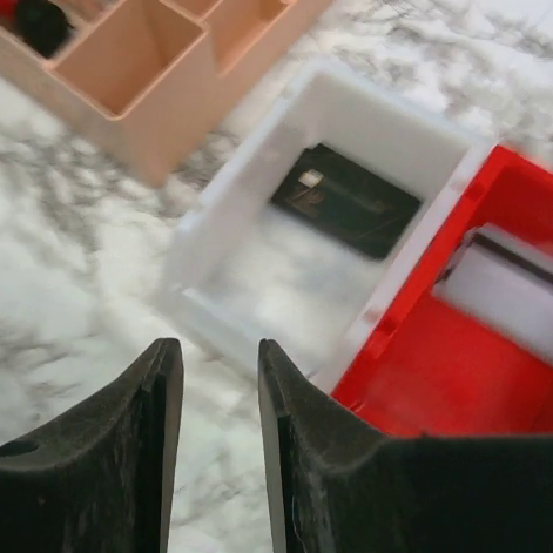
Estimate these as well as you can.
The black VIP credit card lies roughly 0.23 metres from the fingertips.
